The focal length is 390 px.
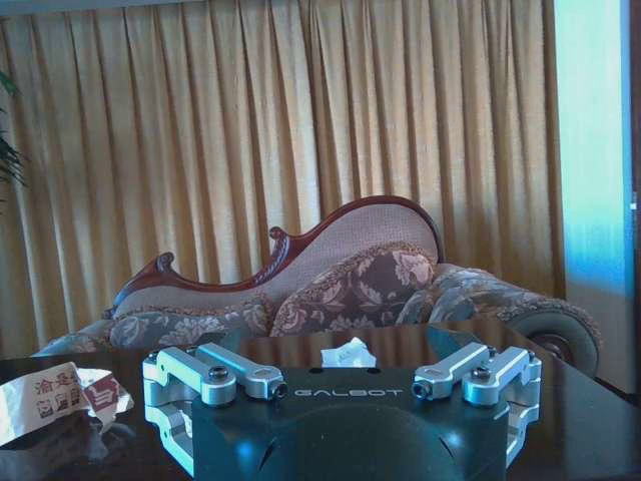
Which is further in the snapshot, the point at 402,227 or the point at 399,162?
the point at 399,162

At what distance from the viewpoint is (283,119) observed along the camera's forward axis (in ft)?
7.966

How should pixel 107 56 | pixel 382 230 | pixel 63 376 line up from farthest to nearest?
pixel 107 56, pixel 382 230, pixel 63 376

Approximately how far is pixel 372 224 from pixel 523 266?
1292 mm

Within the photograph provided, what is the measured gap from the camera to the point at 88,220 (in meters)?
2.469

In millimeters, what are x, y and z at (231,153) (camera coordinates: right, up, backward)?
(-524, 555, -2437)

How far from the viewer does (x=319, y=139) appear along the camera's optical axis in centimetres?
244.4

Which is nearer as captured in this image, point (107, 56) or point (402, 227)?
point (402, 227)

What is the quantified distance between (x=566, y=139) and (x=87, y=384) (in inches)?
91.19

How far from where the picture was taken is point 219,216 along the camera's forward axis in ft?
8.090

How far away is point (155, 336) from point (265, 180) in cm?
117.6

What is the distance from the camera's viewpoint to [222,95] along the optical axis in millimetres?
2408

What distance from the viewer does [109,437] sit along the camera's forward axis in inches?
18.18

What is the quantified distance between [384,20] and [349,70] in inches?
14.79

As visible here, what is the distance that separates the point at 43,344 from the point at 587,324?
287.9cm

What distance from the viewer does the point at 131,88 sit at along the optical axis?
239.6 cm

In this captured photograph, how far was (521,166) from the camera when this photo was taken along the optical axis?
8.232 feet

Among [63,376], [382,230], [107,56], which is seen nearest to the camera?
[63,376]

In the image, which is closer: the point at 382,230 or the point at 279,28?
the point at 382,230

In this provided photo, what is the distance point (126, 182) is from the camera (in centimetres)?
245.1

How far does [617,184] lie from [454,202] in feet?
3.066

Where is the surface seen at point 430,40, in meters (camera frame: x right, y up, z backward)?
(0.710, 1.263, -2.430)

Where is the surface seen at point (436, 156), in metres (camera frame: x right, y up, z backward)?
(0.759, 0.546, -2.481)
